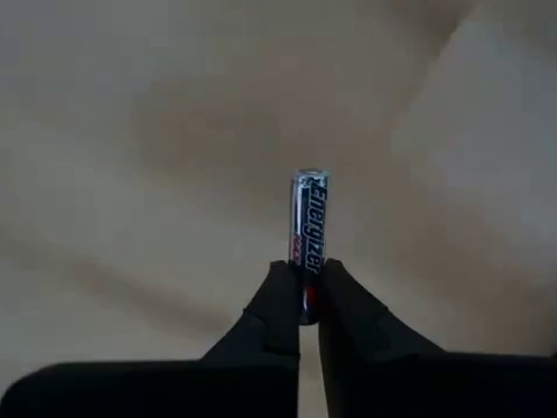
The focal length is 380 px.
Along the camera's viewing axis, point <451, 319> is 16 cm out.
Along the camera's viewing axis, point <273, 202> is 14 cm out.
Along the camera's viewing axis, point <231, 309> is 16 cm out.
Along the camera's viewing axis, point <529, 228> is 14 cm out.
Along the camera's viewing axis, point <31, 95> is 12 cm out.
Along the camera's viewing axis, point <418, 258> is 15 cm out.
